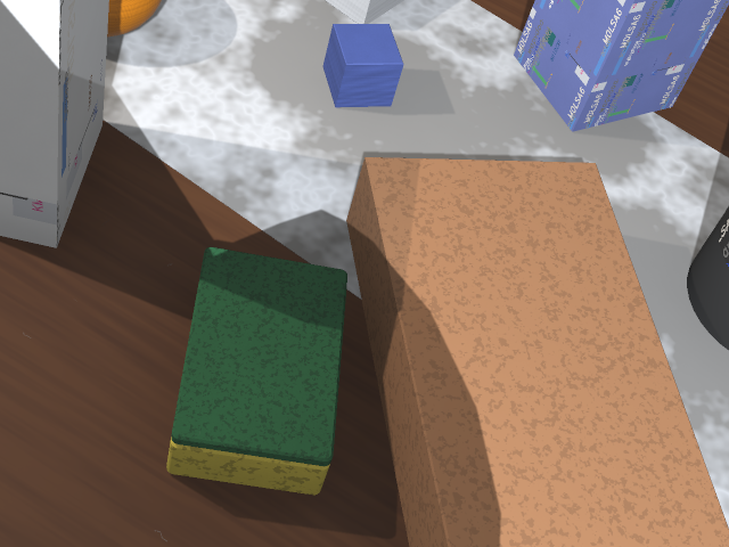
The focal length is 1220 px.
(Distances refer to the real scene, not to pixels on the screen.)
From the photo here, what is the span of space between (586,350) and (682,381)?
0.090 metres

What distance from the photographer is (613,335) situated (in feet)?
1.805

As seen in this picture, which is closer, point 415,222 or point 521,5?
point 415,222

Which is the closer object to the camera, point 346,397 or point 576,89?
point 346,397

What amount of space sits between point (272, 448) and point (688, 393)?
0.733 ft

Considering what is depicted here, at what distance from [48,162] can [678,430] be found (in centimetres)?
29.7

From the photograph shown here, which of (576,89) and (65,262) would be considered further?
(576,89)

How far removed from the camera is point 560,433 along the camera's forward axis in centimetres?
51.1

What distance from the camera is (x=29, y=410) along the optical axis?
523mm

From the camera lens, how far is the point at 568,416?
1.697 ft

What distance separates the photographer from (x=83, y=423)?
0.524 meters

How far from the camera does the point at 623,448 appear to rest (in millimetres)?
513

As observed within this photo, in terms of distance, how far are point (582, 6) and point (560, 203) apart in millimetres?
135

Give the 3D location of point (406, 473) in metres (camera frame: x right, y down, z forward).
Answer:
(0.018, 0.086, 0.523)

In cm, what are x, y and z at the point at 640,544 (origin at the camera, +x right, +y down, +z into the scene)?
(11.0, 10.8, 48.6)

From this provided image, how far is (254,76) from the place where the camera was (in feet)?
2.226

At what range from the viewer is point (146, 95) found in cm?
65.3
